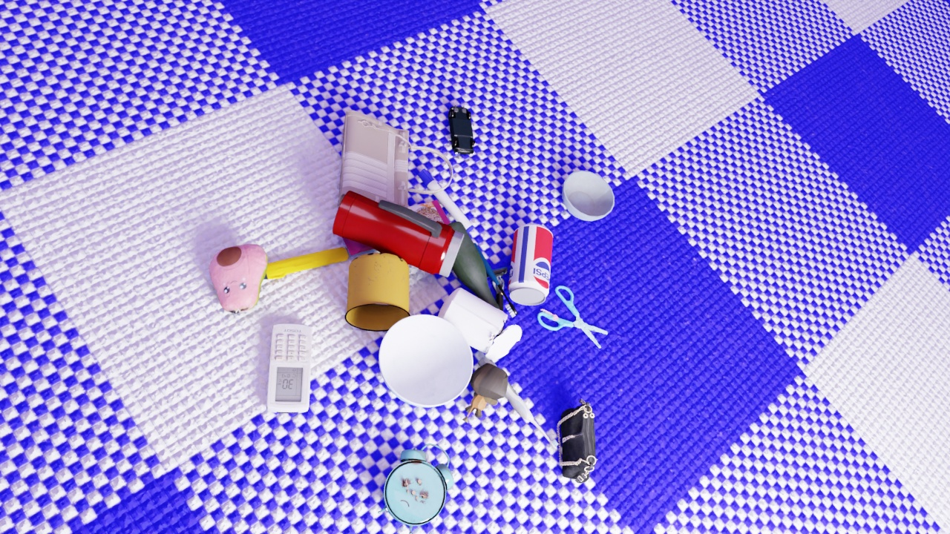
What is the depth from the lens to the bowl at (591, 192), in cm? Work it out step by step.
Edges: (561, 195), (614, 195)
Actual span across the line of sight ≈ 10.2 cm
Span in the image = 614 - 561 = 53 px
Focal length ≈ 680 px
Depth = focal length * actual span / span in the image = 680 * 10.2 / 53 = 130.9 cm
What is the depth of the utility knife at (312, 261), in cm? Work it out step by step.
Edges: (264, 273), (347, 252)
Actual span across the line of sight ≈ 14.0 cm
Span in the image = sqrt((347 - 264)^2 + (273 - 252)^2) = 86 px
Depth = focal length * actual span / span in the image = 680 * 14.0 / 86 = 110.7 cm
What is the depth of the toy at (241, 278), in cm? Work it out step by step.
Edges: (238, 245), (238, 312)
Actual span across the line of sight ≈ 10.1 cm
Span in the image = 312 - 245 = 67 px
Depth = focal length * actual span / span in the image = 680 * 10.1 / 67 = 102.5 cm
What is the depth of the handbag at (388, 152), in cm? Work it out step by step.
Edges: (341, 168), (453, 168)
Actual span across the line of sight ≈ 19.8 cm
Span in the image = 453 - 341 = 112 px
Depth = focal length * actual span / span in the image = 680 * 19.8 / 112 = 120.2 cm
